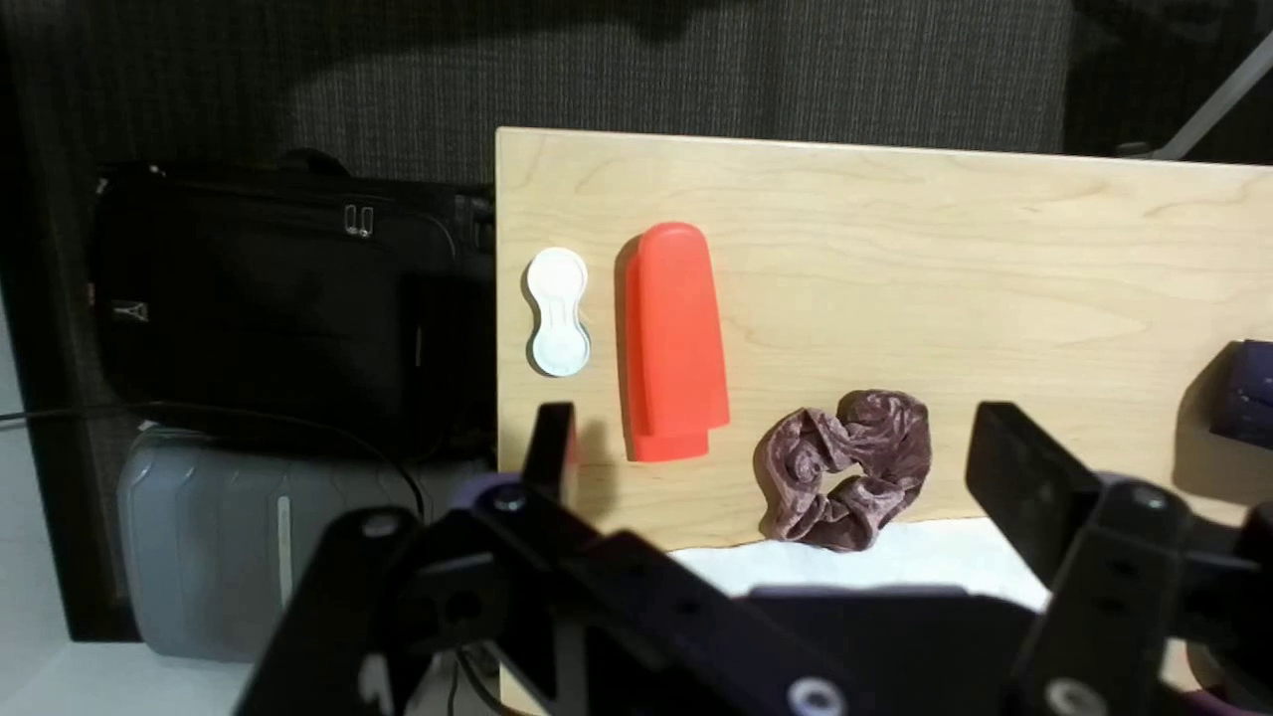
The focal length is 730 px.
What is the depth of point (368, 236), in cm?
90.9
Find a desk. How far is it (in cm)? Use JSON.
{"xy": [946, 260], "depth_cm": 39.5}
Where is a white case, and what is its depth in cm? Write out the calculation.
Pixel: (558, 310)
Edge pixels: (555, 247), (558, 377)
Size in the image = √((558 − 555)² + (377 − 247)²) = 130 px
True size ≈ 6.8 cm
Depth = focal length × true size ÷ size in the image = 730 × 6.8 ÷ 130 = 38.2 cm
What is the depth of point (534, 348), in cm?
38.0
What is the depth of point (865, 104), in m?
1.138
